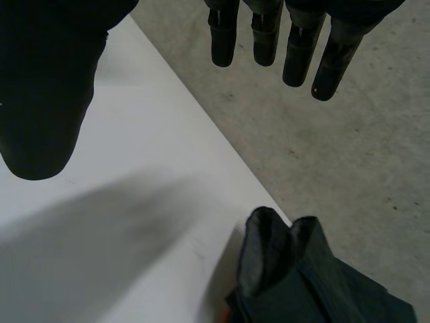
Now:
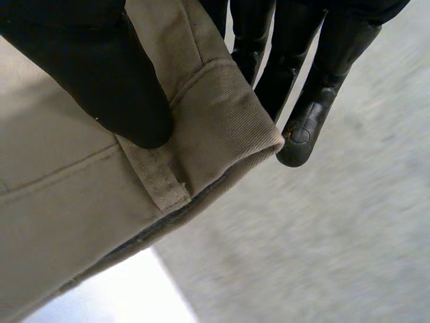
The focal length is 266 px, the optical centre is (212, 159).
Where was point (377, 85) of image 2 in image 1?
out of view
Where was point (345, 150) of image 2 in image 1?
out of view
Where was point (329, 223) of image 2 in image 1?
[420, 81]
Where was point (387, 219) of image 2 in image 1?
out of view
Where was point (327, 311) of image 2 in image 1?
[409, 174]
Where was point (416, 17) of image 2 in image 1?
out of view
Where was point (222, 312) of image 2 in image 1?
[295, 185]
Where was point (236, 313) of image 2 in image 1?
[309, 184]
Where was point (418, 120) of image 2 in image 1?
out of view
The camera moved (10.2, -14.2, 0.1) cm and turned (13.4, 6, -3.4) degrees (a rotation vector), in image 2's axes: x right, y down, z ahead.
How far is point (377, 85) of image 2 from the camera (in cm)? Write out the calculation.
In image 1: out of view, so can't triangulate
Estimated depth ~ 57.2 cm
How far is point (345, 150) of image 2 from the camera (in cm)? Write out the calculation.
In image 1: out of view, so can't triangulate
Estimated depth ~ 58.0 cm
